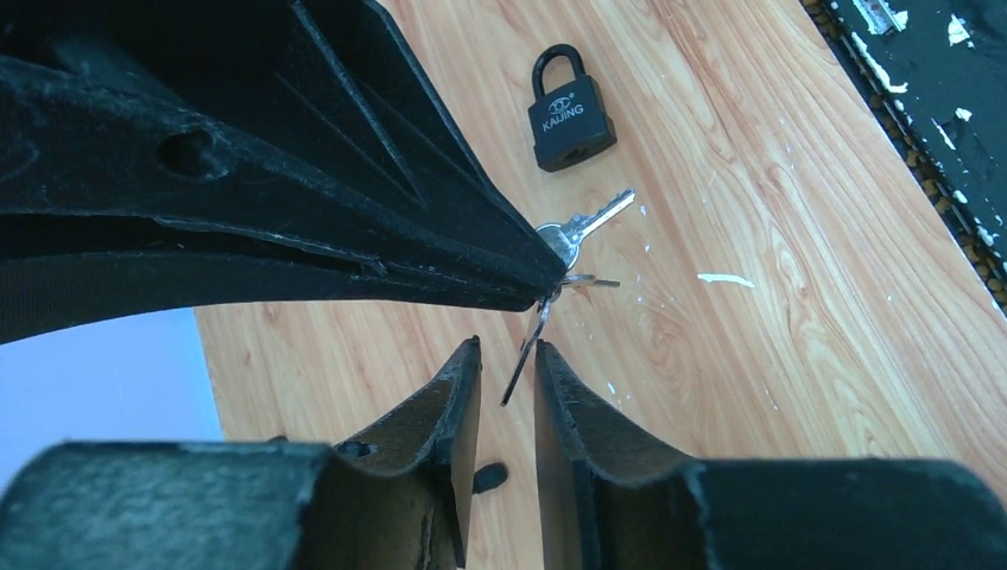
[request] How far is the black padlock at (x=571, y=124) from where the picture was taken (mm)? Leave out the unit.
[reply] 352
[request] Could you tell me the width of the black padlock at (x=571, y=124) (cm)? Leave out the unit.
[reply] 5.2
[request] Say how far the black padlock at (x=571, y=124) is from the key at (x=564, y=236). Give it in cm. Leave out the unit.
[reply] 24.3
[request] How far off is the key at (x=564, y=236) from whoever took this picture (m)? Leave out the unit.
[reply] 0.132
